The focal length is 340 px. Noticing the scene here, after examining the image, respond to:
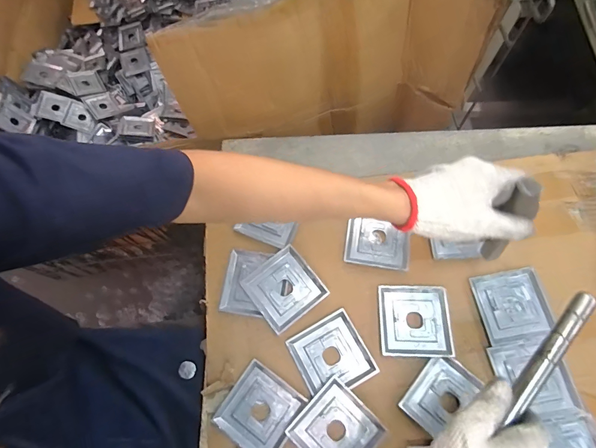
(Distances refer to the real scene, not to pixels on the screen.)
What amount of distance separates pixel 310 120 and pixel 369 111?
5.05 inches

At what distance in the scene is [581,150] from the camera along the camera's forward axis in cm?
52.7

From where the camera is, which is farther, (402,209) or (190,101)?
(190,101)

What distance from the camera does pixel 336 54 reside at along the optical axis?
1.916 feet

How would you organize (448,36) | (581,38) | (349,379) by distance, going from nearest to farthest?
1. (349,379)
2. (448,36)
3. (581,38)

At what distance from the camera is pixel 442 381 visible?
432 mm

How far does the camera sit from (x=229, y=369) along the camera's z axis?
454mm

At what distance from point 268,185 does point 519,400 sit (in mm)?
311

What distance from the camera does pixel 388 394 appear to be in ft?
1.407

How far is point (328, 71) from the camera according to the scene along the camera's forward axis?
23.92 inches

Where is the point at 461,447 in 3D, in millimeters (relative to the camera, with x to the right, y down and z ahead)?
(136, 185, 285)

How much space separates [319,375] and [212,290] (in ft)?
0.609

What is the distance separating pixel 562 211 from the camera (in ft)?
1.650

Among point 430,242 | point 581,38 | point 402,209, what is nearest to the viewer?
point 402,209

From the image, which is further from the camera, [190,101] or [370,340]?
[190,101]

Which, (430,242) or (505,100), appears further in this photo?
(505,100)

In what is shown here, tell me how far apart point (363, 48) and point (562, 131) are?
349 millimetres

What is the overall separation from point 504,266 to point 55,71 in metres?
1.424

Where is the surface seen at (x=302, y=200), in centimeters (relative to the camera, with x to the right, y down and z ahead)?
(0.5, -2.3, 34.4)

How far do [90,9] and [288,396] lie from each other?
4.681 ft

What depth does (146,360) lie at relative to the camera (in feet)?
1.588

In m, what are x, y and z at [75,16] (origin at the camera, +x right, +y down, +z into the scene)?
(-0.808, -0.751, 1.246)

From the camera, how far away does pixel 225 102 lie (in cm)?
60.6
